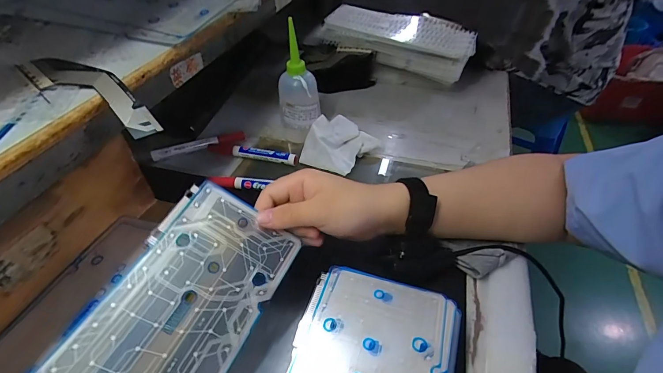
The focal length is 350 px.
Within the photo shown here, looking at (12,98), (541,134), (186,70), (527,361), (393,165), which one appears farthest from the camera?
(541,134)

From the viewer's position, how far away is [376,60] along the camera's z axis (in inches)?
25.82

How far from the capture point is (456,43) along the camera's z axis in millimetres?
626

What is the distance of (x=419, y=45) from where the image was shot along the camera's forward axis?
62.7 centimetres

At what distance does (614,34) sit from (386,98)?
3.252ft

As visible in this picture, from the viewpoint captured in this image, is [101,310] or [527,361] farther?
[527,361]

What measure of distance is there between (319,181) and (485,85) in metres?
0.55

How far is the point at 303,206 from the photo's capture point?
0.32 m

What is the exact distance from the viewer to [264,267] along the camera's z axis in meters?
0.32

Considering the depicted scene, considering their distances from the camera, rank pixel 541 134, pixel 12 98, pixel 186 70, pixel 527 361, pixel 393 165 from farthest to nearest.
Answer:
pixel 541 134 → pixel 393 165 → pixel 186 70 → pixel 527 361 → pixel 12 98

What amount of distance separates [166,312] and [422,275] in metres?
0.24

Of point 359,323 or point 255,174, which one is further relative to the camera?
point 255,174

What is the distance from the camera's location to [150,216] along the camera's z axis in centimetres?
46.8

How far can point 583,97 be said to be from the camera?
4.220ft

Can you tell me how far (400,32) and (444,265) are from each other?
0.47 meters

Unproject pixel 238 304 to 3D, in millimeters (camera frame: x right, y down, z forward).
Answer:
(-80, 101, 299)

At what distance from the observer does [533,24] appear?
771 mm

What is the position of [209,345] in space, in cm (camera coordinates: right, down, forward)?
(-9.7, 12.7, 27.9)

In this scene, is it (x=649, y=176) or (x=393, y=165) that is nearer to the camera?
(x=649, y=176)

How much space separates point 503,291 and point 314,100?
14.03 inches

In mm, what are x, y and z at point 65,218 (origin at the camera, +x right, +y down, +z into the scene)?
(-269, 32, 354)

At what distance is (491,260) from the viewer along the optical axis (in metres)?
0.37

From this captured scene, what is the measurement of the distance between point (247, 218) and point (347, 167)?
0.21 meters
